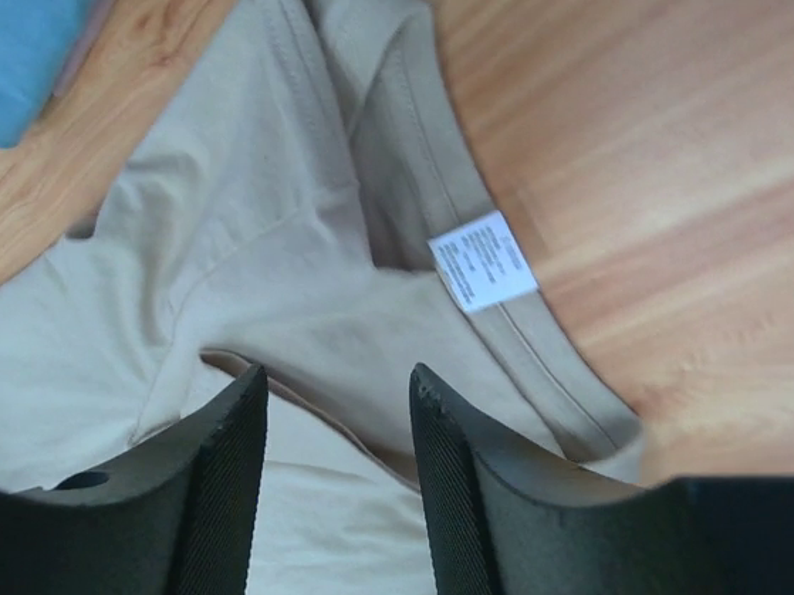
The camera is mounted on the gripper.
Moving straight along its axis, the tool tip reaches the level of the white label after 5.6 cm.
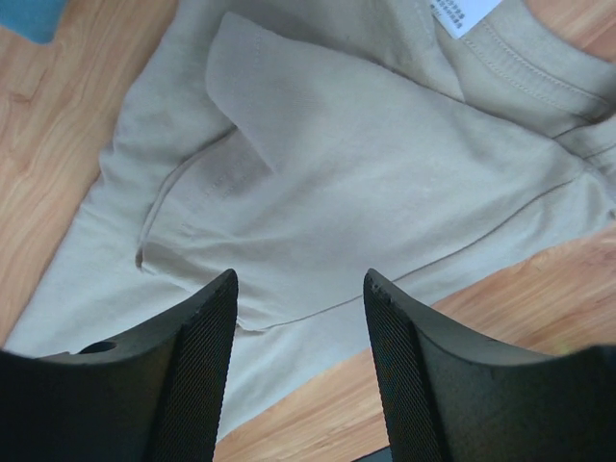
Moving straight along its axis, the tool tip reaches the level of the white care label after 8.9 cm.
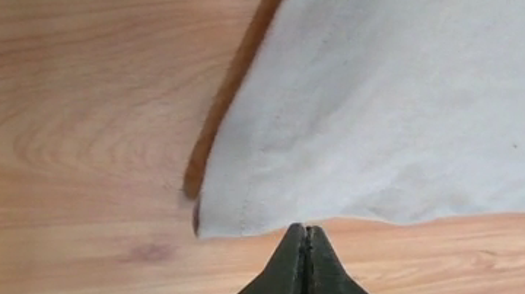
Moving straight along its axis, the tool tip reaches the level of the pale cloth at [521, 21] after 5.9 cm.
